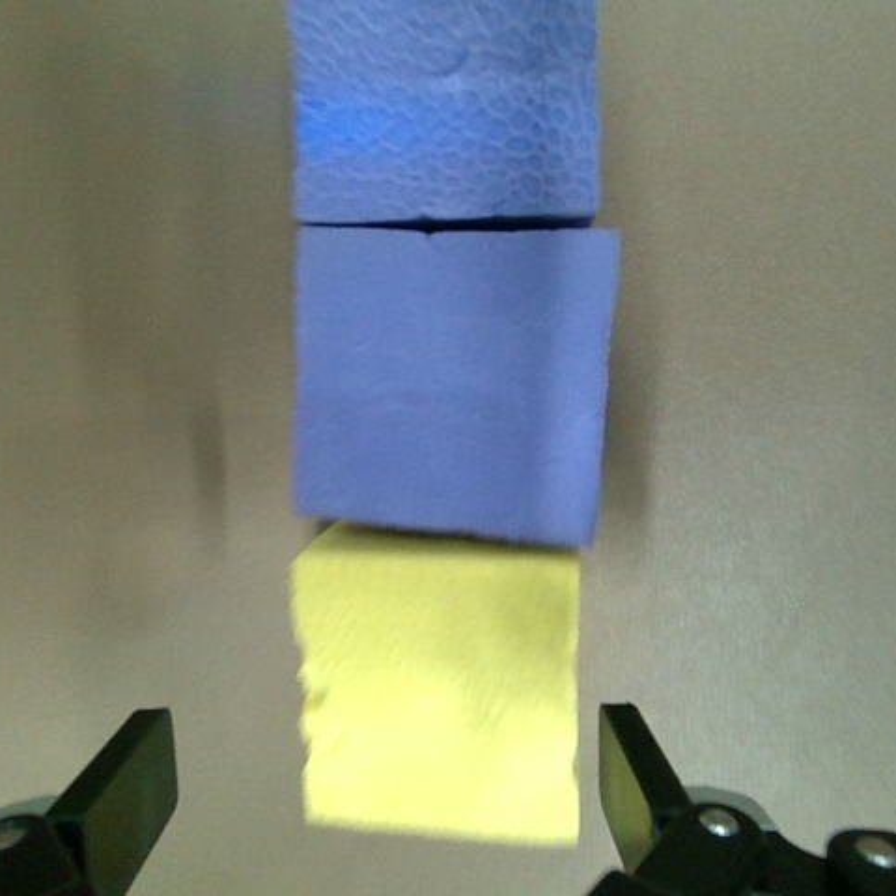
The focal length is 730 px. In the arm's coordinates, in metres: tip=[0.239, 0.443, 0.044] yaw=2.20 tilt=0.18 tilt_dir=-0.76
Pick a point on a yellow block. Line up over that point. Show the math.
Yellow block: pixel (437, 643)
Going straight down, the gripper lands at: (388, 713)
Offset right in the picture ≈ 0.014 m
Offset up in the picture ≈ 0.024 m
Picture right, in the arm's axes = (cos(yaw), sin(yaw)) = (cos(2.20), sin(2.20)) = (-0.589, 0.808)
Picture up, in the arm's axes = (-sin(yaw), cos(yaw)) = (-0.808, -0.589)
Move = offset right * picture right + offset up * picture up = 0.014 * (-0.589, 0.808) + 0.024 * (-0.808, -0.589) = (-0.028, -0.003) m
Target = tip + move = (0.239, 0.443) + (-0.028, -0.003) = (0.211, 0.440) m
Length of the move = sqrt((-0.028)^2 + (-0.003)^2) = 0.028 m
Lined up already (within 0.02 m)? 0.028 >= 0.02, so no
